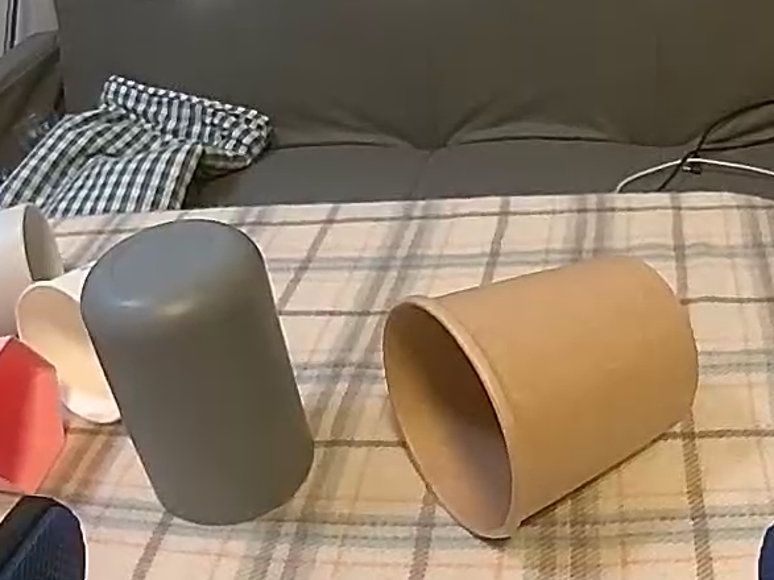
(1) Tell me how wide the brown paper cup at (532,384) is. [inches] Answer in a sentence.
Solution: The real width of the brown paper cup at (532,384) is roughly 2.9 in.
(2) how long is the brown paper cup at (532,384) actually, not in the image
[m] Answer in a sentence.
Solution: The object referred to as the brown paper cup at (532,384) is roughly 0.116 m long.
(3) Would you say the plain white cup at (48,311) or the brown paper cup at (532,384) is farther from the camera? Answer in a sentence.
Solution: Depth comparison of the plain white cup at (48,311) and the brown paper cup at (532,384): the farther is the plain white cup.
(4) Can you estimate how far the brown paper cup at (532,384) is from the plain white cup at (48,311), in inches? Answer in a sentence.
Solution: The distance of the plain white cup at (48,311) from the brown paper cup at (532,384) is about 8.8 in.
